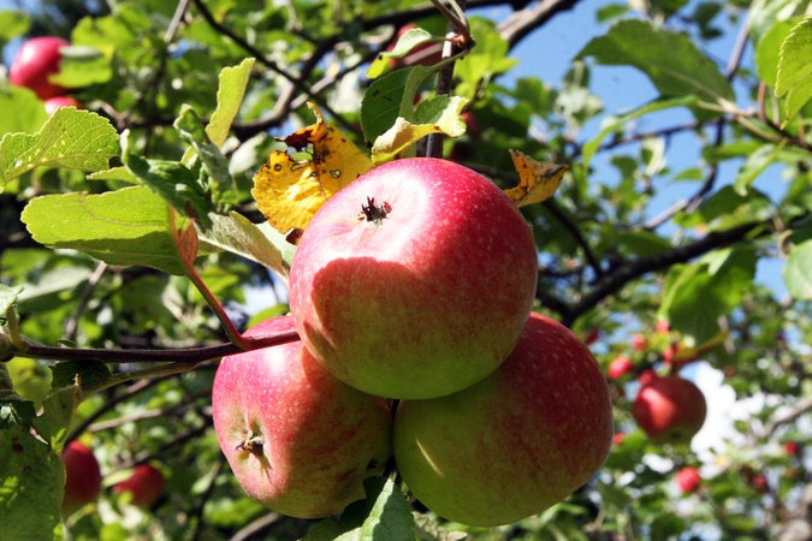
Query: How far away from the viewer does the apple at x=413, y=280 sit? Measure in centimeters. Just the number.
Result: 30.0
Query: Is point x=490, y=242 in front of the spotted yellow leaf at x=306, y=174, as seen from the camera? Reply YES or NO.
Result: YES
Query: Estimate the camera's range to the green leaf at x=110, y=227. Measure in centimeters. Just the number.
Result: 32.5
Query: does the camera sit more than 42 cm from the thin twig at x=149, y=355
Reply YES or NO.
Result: NO
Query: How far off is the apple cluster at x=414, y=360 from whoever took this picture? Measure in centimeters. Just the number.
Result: 30.3
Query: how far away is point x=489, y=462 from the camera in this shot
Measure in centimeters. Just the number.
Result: 33.0
